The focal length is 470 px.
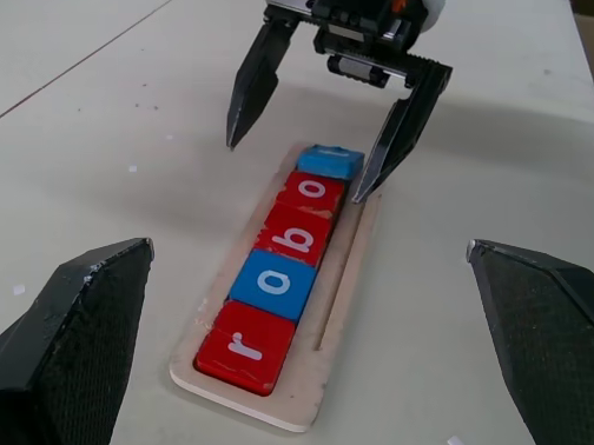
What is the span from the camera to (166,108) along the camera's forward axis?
30.3 centimetres

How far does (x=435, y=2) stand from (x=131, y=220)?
7.53 inches

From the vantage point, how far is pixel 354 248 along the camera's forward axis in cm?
23.4

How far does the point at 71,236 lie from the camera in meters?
0.221

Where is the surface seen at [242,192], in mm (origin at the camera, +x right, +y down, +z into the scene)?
(-31, -17, 261)

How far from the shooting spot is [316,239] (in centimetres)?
22.9

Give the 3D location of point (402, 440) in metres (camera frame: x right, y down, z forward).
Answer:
(0.038, 0.080, 0.172)

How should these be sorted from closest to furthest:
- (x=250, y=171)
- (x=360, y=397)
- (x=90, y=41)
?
(x=360, y=397)
(x=250, y=171)
(x=90, y=41)

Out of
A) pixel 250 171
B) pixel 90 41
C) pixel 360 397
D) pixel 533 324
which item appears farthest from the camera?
pixel 90 41

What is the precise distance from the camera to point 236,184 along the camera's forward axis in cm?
26.5

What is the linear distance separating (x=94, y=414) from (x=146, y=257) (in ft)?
0.116

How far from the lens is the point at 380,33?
220 mm

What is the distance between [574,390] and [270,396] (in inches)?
4.89

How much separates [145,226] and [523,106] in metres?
0.304

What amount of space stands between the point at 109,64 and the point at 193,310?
0.219 meters

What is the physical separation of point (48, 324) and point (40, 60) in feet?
1.059

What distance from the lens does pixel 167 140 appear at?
0.282 metres

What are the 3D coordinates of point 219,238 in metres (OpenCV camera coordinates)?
(-0.039, 0.008, 0.235)

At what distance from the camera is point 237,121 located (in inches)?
10.15

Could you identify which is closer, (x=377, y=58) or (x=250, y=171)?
(x=377, y=58)

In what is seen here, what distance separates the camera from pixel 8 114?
10.67 inches

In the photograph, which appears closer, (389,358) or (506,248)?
(506,248)

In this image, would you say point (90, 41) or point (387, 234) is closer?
point (387, 234)
